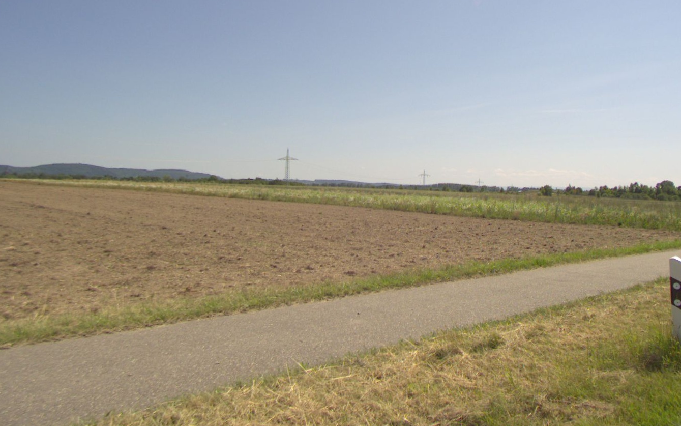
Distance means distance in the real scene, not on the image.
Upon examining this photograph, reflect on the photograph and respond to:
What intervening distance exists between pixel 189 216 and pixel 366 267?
743 inches

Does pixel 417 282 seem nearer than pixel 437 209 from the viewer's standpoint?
Yes

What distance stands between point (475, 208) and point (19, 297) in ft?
122

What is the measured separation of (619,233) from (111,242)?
24504mm

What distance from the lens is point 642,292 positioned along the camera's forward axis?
878cm

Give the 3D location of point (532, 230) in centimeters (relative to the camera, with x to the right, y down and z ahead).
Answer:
(1033, 90, 2669)

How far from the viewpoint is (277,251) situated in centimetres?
1530

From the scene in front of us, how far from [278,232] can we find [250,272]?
31.3ft

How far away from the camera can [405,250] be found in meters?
17.0

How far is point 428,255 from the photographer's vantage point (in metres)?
15.7

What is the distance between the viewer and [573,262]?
14.1 metres

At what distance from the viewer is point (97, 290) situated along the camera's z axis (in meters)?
9.90

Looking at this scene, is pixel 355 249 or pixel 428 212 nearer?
pixel 355 249

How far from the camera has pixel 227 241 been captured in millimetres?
18241

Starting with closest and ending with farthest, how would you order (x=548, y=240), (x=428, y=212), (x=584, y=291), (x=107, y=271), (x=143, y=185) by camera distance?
(x=584, y=291)
(x=107, y=271)
(x=548, y=240)
(x=428, y=212)
(x=143, y=185)

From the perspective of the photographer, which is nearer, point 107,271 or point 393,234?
point 107,271

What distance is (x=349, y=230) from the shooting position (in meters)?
23.8

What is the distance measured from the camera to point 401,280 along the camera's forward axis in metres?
10.2

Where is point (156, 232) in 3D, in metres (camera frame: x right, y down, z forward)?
(-7.61, 0.76, 21.38)

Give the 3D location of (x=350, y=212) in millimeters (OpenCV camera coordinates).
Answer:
(808, -33, 39849)

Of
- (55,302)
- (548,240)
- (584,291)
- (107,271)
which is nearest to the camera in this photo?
(55,302)

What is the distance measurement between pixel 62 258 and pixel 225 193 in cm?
5002

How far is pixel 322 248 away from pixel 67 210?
20.4m
